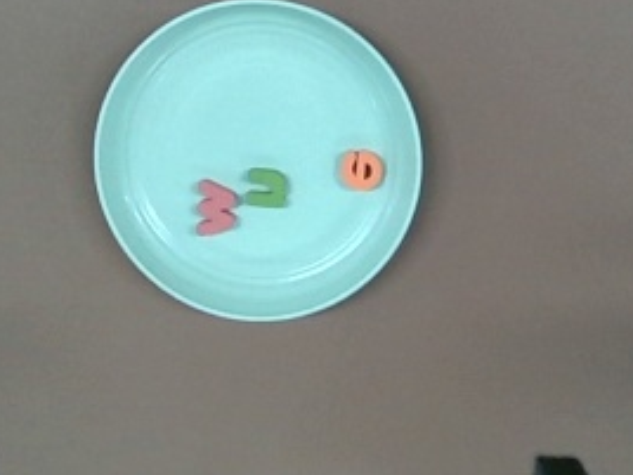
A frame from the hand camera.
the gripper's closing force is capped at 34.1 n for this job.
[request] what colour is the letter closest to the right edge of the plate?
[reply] orange
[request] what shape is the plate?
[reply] the plate is round.
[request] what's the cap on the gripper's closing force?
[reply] the closing force is capped at 34.1 n.
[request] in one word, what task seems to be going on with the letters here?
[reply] sorting
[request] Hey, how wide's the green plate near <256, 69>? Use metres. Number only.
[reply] 0.198
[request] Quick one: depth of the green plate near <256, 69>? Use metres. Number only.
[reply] 0.562
